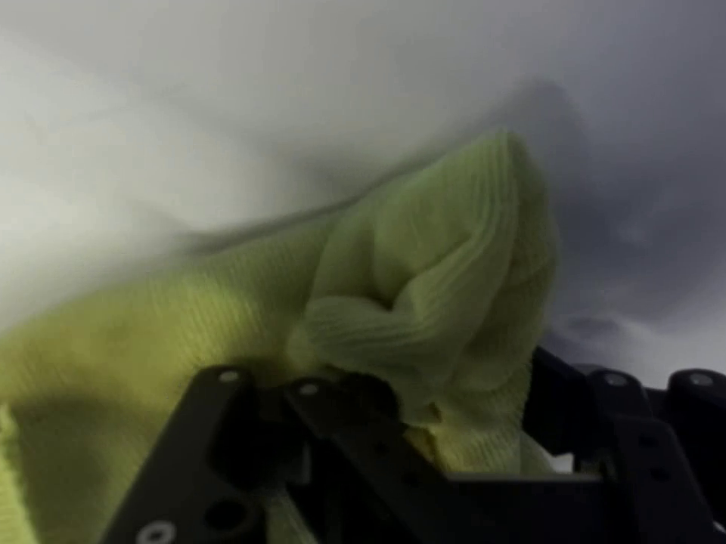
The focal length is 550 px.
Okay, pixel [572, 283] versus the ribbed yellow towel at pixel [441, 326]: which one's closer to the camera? The ribbed yellow towel at pixel [441, 326].
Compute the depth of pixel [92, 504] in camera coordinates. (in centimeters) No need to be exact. 15cm.
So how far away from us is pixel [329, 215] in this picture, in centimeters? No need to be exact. 14cm.
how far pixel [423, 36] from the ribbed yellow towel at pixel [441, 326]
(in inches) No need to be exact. 3in.
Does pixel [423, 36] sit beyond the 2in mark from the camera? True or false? True.
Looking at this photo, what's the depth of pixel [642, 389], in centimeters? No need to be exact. 12cm.
